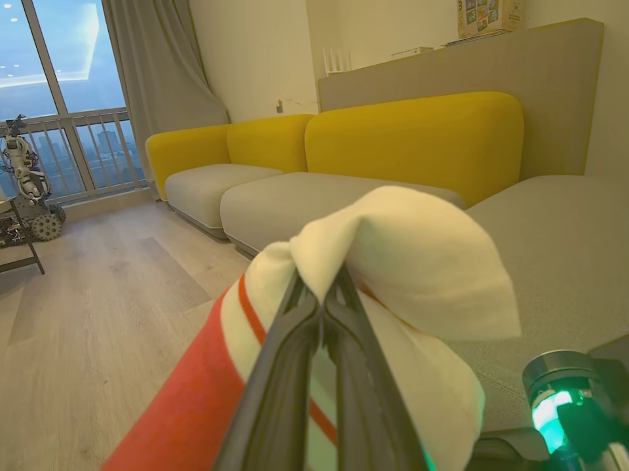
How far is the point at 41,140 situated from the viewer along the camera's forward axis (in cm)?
300.2

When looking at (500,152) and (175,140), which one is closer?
(500,152)

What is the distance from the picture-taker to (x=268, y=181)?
1.652 metres

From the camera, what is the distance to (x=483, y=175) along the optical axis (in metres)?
1.143

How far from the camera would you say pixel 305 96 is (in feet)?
7.504

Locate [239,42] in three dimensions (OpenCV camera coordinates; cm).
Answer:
(-66.0, -169.8, 275.3)

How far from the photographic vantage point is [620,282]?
0.475 metres

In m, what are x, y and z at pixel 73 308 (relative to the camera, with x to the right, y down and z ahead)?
(-1.067, 0.322, 1.440)

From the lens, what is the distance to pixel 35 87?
2.887m

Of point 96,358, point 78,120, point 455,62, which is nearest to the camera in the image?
point 96,358

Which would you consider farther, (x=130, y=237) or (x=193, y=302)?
(x=130, y=237)

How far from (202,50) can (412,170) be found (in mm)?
3077

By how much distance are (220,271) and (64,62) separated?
2.967 metres

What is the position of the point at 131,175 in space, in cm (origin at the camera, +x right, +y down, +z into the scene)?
(-197.2, -64.9, 348.5)

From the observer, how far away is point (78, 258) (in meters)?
2.043

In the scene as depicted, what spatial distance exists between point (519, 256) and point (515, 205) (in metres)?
0.351

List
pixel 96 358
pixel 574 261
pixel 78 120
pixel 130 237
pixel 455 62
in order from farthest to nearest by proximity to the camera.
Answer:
pixel 78 120, pixel 130 237, pixel 455 62, pixel 96 358, pixel 574 261

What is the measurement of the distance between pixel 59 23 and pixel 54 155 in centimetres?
122.2

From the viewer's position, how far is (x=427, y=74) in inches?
58.11

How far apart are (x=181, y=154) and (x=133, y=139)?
1111 millimetres

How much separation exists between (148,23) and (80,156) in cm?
145.8

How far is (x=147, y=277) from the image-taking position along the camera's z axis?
1658mm
